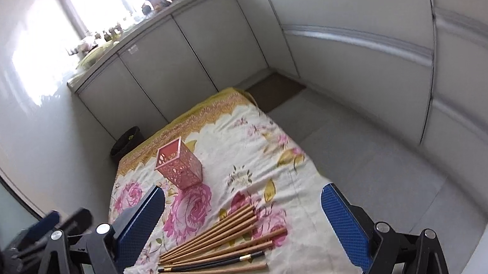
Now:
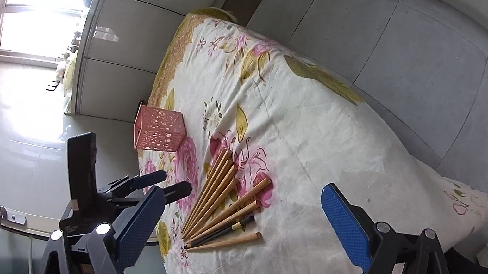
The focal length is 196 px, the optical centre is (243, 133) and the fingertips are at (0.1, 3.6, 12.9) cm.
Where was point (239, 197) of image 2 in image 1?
[253, 238]
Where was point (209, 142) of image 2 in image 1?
[233, 195]
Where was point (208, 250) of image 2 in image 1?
out of view
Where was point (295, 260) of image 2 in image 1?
out of view
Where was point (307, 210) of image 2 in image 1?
[311, 248]
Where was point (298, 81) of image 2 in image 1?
[320, 179]
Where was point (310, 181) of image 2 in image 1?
[316, 232]
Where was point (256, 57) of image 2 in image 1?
[293, 155]
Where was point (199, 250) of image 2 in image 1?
out of view
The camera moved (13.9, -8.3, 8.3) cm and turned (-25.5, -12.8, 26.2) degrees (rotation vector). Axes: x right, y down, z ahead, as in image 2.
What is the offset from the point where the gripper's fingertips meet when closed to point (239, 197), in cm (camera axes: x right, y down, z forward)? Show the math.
Match in image 1: (253, 238)
Lens distortion: too large to triangulate
Depth by eye ≈ 24.6 cm
Right of the camera ≈ -0.6 cm
Down from the camera ≈ 8.3 cm
Offset = (right, down, depth) - fingertips = (-0.6, 8.3, 24.6) - (0.1, 3.6, 12.9) = (-0.7, 4.7, 11.7) cm
Is that point where the fingertips would close? no
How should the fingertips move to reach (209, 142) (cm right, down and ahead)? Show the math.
Match in image 1: (233, 195)
Lens distortion: small
Corrected for the turn = (233, 195) rotated by (25.5, 12.8, -26.2) degrees = (284, 97)
Parallax in x = 284 - 209 = 75 px
Pixels from centre = 284 - 243 = 41 px
Depth = (focal length * move right - pixels from centre * move ahead) / parallax = (196 * 13.9 - 41 * 8.3) / 75 = (2724.4 - 340.3) / 75 = 2384.1 / 75 = 31.8 cm
Right of the camera = (x - centre x) * depth / focal length = (209 - 243) * 31.8 / 196 = -5.5 cm
Down from the camera = (y - centre y) * depth / focal length = (142 - 133) * 31.8 / 196 = 1.5 cm
Offset = (right, down, depth) - fingertips = (-5.5, 1.5, 31.8) - (0.1, 3.6, 12.9) = (-5.6, -2.1, 18.9) cm
Is that point where the fingertips would close? no
